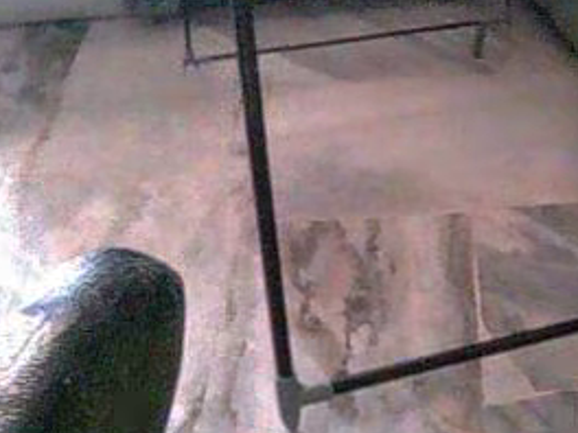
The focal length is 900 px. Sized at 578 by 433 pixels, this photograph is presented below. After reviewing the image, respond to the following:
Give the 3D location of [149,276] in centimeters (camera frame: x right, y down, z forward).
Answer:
(-1.4, 0.6, 9.5)

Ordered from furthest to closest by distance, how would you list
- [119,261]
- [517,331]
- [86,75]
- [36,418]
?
1. [86,75]
2. [517,331]
3. [119,261]
4. [36,418]

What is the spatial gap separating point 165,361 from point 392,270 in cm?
99.9

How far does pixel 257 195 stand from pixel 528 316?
40.7cm

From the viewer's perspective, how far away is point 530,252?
1.11 m

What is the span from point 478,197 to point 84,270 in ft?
3.67

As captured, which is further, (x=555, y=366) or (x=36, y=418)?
(x=555, y=366)

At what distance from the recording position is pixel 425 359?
3.082 ft

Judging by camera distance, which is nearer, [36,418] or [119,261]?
[36,418]

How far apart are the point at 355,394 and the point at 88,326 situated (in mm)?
897

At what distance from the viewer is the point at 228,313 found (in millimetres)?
1031

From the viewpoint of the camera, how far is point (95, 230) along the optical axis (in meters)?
1.12

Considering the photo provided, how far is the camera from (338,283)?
1.07 m

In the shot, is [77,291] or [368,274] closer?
[77,291]

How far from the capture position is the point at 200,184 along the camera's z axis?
1.18 meters

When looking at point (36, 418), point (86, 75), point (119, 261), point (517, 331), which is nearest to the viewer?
point (36, 418)

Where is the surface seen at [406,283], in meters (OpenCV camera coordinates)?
(0.143, 0.081, 1.068)

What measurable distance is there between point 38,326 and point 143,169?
3.717ft

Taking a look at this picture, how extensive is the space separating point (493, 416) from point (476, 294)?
0.566 ft

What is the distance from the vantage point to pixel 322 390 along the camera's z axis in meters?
0.91

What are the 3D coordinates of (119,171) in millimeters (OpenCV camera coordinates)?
(-216, -57, 1197)

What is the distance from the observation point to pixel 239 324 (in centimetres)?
102.0

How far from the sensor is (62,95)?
4.274 ft
